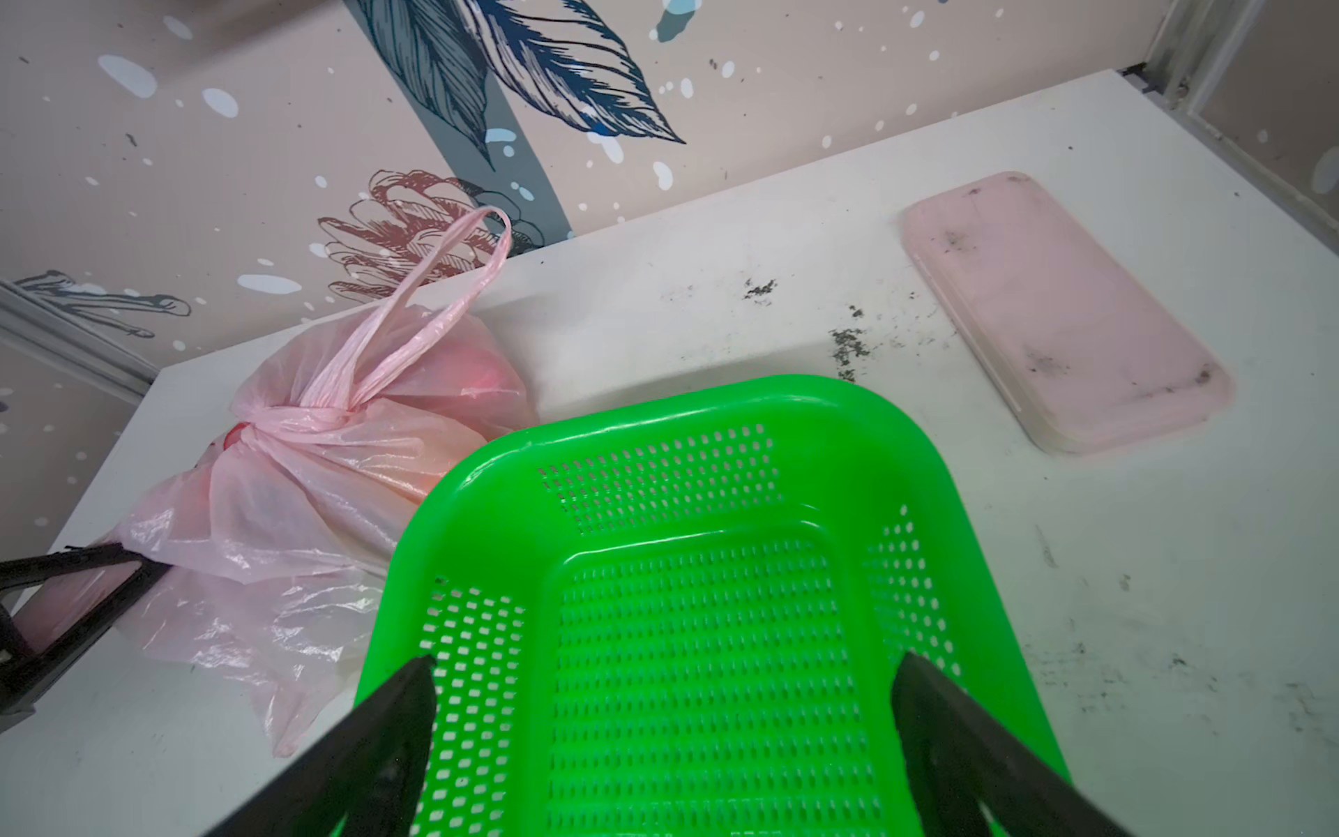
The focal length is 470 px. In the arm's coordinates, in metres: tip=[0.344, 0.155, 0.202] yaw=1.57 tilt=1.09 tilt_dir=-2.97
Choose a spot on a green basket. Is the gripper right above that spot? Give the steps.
Green basket: pixel (724, 405)
Where the gripper would land: (774, 722)
Error right in the image ≈ 0.002 m
Error up in the image ≈ 0.124 m
Image right, in the arm's axes = (cos(yaw), sin(yaw)) = (cos(1.57), sin(1.57)) = (0.001, 1.000)
Image up, in the arm's axes = (-sin(yaw), cos(yaw)) = (-1.000, 0.001)
Move = error right × image right + error up × image up = 0.002 × (0.001, 1.000) + 0.124 × (-1.000, 0.001) = (-0.124, 0.002) m
New position = tip + move = (0.344, 0.155) + (-0.124, 0.002) = (0.220, 0.157) m
Distance to move = √((-0.124)² + 0.002²) = 0.124 m
Lined up (within 0.02 m)? 0.124 ≥ 0.02, so no
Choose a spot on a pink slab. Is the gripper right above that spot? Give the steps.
Pink slab: pixel (1057, 311)
Where the gripper would land: (774, 722)
Error right in the image ≈ 0.196 m
Error up in the image ≈ 0.192 m
Image right, in the arm's axes = (cos(yaw), sin(yaw)) = (cos(1.57), sin(1.57)) = (0.001, 1.000)
Image up, in the arm's axes = (-sin(yaw), cos(yaw)) = (-1.000, 0.001)
Move = error right × image right + error up × image up = 0.196 × (0.001, 1.000) + 0.192 × (-1.000, 0.001) = (-0.192, 0.196) m
New position = tip + move = (0.344, 0.155) + (-0.192, 0.196) = (0.152, 0.351) m
Distance to move = √((-0.192)² + 0.196²) = 0.274 m
Lined up (within 0.02 m)? 0.274 ≥ 0.02, so no
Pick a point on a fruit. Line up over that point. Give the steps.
Fruit: pixel (471, 370)
Where the gripper would land: (774, 722)
Error right in the image ≈ -0.183 m
Error up in the image ≈ 0.206 m
Image right, in the arm's axes = (cos(yaw), sin(yaw)) = (cos(1.57), sin(1.57)) = (0.001, 1.000)
Image up, in the arm's axes = (-sin(yaw), cos(yaw)) = (-1.000, 0.001)
Move = error right × image right + error up × image up = -0.183 × (0.001, 1.000) + 0.206 × (-1.000, 0.001) = (-0.206, -0.183) m
New position = tip + move = (0.344, 0.155) + (-0.206, -0.183) = (0.138, -0.028) m
Distance to move = √((-0.206)² + (-0.183)²) = 0.276 m
Lined up already (within 0.02 m)? 0.276 ≥ 0.02, so no
